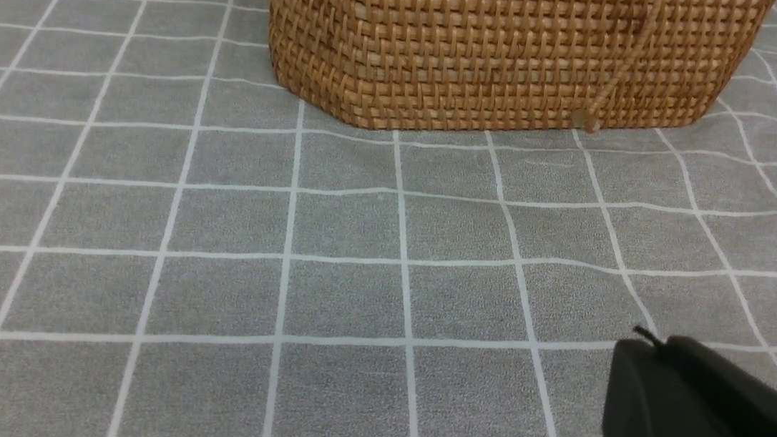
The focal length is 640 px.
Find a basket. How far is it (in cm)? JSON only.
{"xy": [514, 36], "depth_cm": 30.0}
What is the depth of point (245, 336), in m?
0.24
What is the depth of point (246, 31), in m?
0.38
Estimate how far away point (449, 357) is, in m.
0.24
